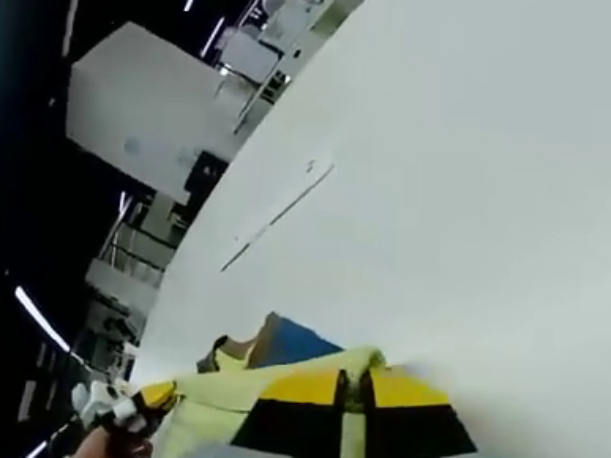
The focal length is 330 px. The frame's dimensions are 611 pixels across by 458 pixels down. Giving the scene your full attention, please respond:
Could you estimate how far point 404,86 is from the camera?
0.826ft

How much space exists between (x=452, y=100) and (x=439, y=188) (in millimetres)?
69

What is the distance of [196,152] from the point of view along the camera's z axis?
2738 mm

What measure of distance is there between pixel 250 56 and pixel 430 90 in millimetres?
2214

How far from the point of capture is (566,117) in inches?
4.01

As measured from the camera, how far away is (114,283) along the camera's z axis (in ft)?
16.894

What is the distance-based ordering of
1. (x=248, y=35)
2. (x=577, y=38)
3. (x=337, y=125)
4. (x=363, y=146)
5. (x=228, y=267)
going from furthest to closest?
(x=248, y=35)
(x=228, y=267)
(x=337, y=125)
(x=363, y=146)
(x=577, y=38)

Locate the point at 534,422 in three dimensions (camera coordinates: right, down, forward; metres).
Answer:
(0.066, 0.061, 0.070)

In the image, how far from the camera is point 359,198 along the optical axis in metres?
0.235

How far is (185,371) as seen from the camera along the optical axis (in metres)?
0.455

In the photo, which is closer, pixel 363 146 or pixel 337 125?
pixel 363 146

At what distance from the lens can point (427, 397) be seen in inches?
3.29

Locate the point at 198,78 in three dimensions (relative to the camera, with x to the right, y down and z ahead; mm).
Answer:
(-1083, -1436, 2887)

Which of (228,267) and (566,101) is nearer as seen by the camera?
(566,101)

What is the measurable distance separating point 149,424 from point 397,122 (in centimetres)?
44.2

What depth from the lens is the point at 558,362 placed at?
7.3 cm

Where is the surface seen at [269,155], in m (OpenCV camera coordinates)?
(-0.071, -0.139, 0.622)

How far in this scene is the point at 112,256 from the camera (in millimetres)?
5258

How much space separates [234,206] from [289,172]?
0.918 feet

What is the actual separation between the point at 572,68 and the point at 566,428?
14.9cm

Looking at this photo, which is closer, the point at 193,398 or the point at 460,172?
the point at 460,172

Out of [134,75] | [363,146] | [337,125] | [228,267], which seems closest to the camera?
[363,146]

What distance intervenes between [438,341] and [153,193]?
3.668 meters
